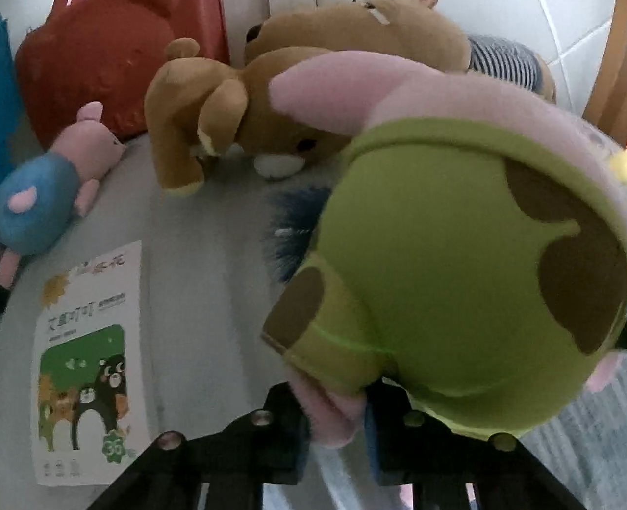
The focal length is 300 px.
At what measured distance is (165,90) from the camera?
15.0 cm

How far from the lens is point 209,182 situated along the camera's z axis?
244mm

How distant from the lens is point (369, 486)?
0.102 meters

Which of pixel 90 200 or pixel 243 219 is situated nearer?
pixel 243 219

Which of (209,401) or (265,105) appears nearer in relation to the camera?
(209,401)

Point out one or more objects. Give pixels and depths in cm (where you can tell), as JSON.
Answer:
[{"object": "small pig plush", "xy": [45, 192]}, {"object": "red case", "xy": [124, 44]}, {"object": "booklet", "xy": [86, 359], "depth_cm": 13.9}, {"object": "grey table", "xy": [208, 295], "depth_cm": 17.1}, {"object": "small brown bear", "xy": [218, 114], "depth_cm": 15.3}]

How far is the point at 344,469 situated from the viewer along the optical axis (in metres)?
0.109

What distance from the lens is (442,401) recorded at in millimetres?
81

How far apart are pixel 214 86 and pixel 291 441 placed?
0.188 meters

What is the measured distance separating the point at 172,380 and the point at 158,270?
0.256 feet

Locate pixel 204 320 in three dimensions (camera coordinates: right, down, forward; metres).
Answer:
(-0.062, 0.036, 0.160)

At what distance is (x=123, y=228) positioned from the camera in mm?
215

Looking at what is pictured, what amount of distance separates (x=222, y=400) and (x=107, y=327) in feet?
0.300

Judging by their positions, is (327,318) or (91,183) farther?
(91,183)

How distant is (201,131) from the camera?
152 millimetres

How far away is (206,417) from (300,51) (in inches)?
8.92

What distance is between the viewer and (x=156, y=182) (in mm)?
253

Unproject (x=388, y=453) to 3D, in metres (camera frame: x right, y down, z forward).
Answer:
(0.018, 0.049, 0.062)
